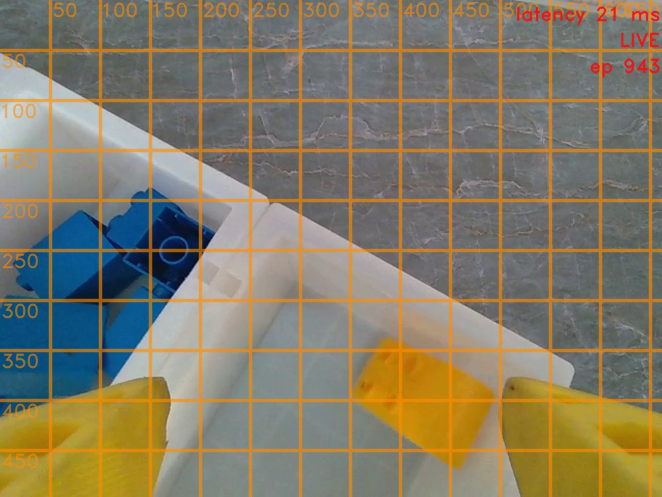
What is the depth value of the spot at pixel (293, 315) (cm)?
about 21.2 cm

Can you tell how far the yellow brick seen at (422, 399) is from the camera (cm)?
about 17.0 cm

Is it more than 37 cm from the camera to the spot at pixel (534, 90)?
nope

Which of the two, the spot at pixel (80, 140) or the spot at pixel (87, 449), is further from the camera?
the spot at pixel (80, 140)

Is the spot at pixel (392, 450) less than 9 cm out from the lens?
nope

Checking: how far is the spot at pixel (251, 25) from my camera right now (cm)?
about 27.5 cm

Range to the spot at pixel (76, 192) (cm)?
about 20.8 cm

